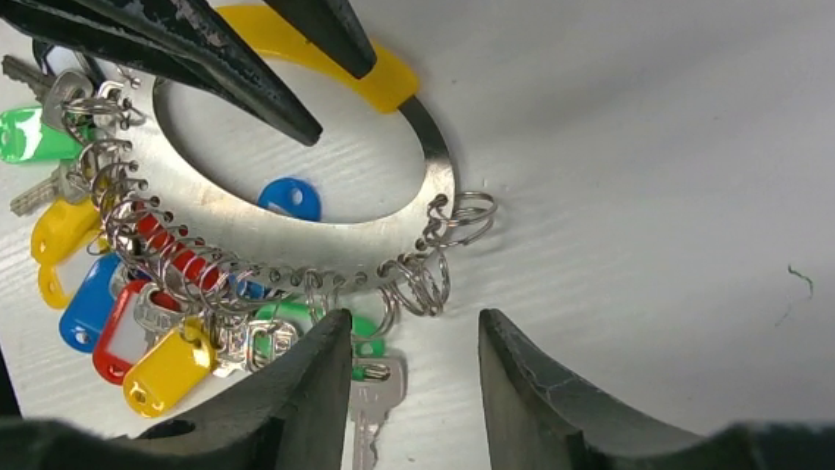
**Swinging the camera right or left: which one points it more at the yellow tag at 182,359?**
left

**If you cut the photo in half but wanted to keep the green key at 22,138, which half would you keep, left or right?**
left

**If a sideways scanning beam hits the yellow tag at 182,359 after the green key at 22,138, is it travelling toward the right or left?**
right

